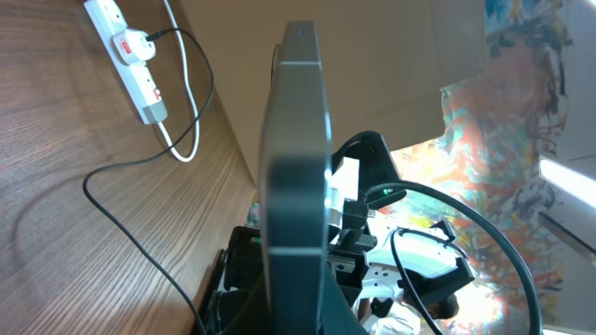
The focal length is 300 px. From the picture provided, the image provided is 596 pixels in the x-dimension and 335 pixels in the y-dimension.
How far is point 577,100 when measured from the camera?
86.92 inches

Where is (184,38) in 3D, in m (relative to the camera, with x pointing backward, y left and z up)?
(-0.776, 0.294, 0.336)

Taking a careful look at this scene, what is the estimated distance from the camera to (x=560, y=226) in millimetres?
2603

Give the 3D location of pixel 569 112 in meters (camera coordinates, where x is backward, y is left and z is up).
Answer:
(-2.247, -2.040, 0.424)

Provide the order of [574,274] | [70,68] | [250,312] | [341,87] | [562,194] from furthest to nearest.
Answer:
[574,274], [562,194], [341,87], [70,68], [250,312]

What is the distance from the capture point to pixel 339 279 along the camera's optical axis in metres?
0.231

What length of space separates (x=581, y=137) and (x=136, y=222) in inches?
121.41

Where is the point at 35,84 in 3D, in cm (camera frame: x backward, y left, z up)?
(-34.3, 30.2, 9.7)

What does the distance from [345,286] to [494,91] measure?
2.544 m

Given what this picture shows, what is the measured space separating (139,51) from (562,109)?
2.861 metres

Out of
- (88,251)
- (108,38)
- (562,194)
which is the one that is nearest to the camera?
(88,251)

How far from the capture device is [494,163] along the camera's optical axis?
2454 mm

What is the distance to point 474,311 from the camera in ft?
10.273

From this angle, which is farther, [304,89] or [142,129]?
[142,129]

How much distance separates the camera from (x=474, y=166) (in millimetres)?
2473

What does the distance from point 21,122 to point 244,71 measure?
2.088ft

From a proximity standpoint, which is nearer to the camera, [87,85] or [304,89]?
[304,89]

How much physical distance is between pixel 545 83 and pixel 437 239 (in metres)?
2.486

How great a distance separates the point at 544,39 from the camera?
2.070 m

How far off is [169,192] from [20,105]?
260mm

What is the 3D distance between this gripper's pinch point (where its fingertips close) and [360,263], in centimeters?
14.2

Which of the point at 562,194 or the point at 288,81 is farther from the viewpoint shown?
the point at 562,194

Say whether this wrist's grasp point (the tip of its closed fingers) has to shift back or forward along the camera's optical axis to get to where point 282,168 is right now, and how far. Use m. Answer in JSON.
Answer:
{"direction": "back", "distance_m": 0.047}

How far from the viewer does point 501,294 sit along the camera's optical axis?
300.9 cm

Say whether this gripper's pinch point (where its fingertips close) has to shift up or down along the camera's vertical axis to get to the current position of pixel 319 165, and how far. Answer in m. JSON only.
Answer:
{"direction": "up", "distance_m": 0.034}

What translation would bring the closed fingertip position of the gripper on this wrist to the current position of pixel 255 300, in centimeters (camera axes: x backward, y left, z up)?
(2.8, 0.9, 0.4)

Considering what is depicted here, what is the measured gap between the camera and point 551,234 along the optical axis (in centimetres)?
267.5
